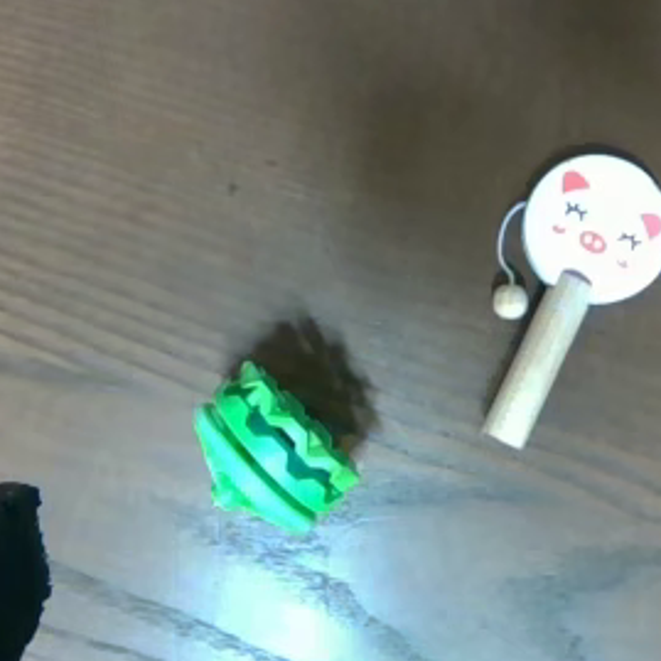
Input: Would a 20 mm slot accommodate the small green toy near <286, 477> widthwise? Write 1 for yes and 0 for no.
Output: 0
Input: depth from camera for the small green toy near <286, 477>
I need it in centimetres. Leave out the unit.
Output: 22.6
